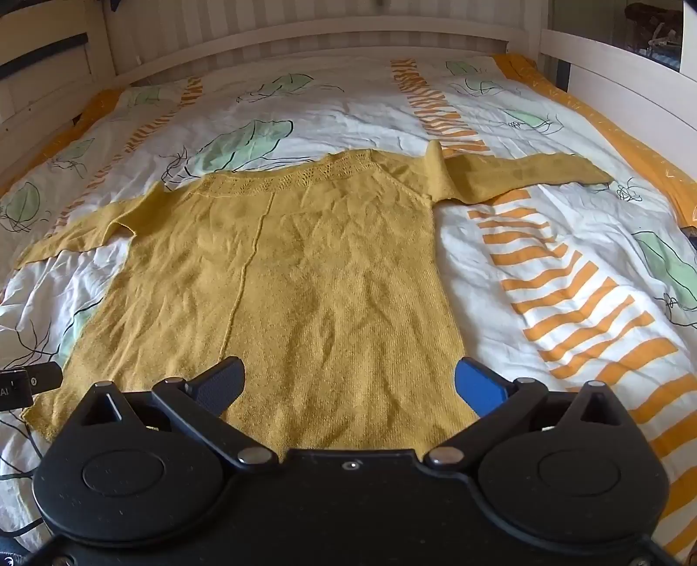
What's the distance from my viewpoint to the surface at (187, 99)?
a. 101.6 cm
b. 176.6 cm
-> a
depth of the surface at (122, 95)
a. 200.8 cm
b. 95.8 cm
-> b
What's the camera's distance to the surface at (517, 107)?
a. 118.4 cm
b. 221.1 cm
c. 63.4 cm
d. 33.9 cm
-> c
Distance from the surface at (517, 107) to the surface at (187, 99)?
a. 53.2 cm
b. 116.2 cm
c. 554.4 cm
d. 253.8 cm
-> b
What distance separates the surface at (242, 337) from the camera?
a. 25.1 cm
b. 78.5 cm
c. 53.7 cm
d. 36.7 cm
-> a
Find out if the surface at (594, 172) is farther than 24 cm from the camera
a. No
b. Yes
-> b
